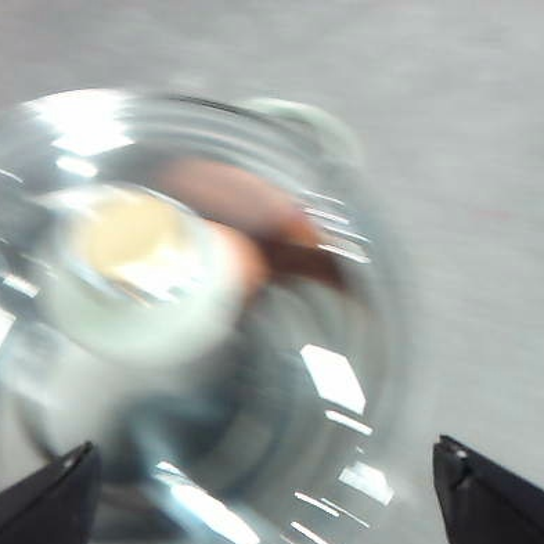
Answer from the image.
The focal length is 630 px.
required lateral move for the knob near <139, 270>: left
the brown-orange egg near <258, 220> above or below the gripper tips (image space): above
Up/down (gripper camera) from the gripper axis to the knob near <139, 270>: up
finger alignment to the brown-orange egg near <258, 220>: left 5 mm, up 9 mm
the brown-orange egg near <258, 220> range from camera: 345 mm
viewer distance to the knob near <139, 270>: 223 mm
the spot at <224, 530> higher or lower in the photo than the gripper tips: lower
